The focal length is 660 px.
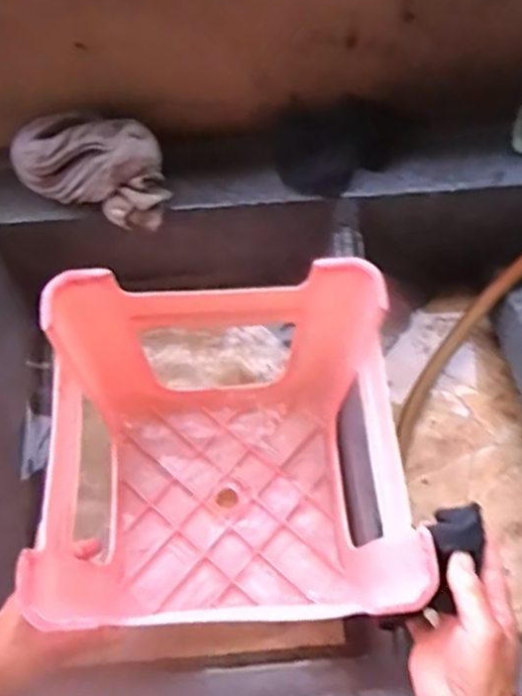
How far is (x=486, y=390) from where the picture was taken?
82.3cm

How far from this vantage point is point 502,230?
811 mm

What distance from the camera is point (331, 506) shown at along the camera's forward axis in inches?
28.50

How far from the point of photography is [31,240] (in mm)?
691

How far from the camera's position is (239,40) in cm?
62.8

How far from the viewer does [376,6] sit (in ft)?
2.02

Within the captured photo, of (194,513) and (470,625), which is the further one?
(194,513)

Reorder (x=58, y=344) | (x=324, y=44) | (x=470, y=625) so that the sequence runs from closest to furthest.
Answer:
1. (x=470, y=625)
2. (x=58, y=344)
3. (x=324, y=44)

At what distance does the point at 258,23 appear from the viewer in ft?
2.02

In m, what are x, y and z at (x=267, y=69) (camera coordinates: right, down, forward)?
(0.007, -0.275, 0.659)

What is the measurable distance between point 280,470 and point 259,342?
154 mm

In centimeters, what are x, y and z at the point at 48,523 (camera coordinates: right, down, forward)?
(-16.9, 14.0, 51.9)

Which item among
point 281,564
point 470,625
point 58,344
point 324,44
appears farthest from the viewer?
point 281,564

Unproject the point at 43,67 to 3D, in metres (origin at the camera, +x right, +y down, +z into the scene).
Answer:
(-0.206, -0.265, 0.622)

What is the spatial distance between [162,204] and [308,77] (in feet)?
0.64

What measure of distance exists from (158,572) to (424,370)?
0.38 m

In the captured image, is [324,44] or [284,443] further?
[284,443]

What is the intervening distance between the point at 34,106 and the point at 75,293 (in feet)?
0.75

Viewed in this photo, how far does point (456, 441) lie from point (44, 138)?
0.57 metres

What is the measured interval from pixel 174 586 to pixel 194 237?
39.9 cm

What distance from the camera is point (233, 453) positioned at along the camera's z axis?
2.453 ft

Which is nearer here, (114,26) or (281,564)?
(114,26)

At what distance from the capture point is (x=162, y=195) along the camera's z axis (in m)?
0.67
